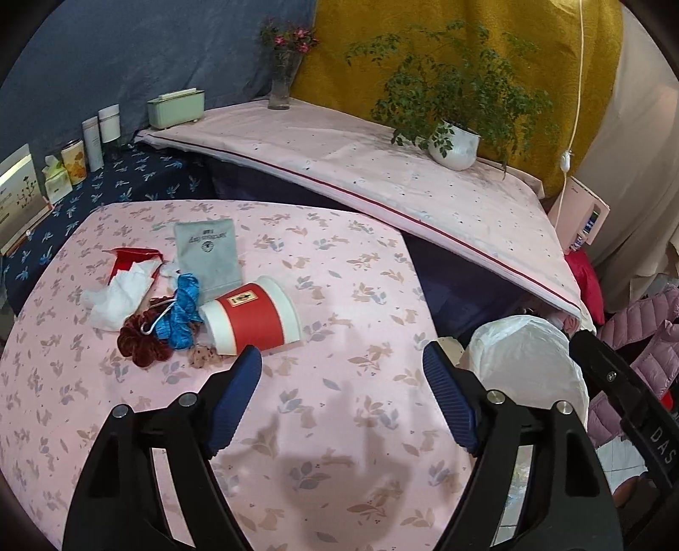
What's the distance from my viewpoint to the point at 348,306 (m)? Just the number.
Answer:
0.316
What's the distance from my viewpoint to the point at 239,482 (m)? Just the number.
Answer:
0.156
What's the distance from my viewpoint to the point at 320,250 (m)? Just the number.
Answer:
0.383
